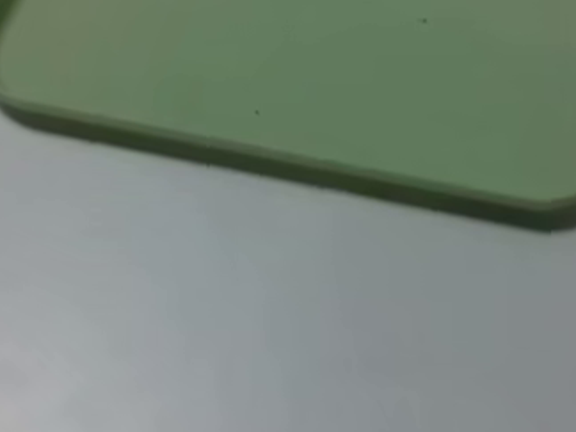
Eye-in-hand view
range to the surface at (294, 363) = 37.2 centimeters
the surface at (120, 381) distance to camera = 37.1 centimeters
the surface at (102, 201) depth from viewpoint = 40.7 centimeters
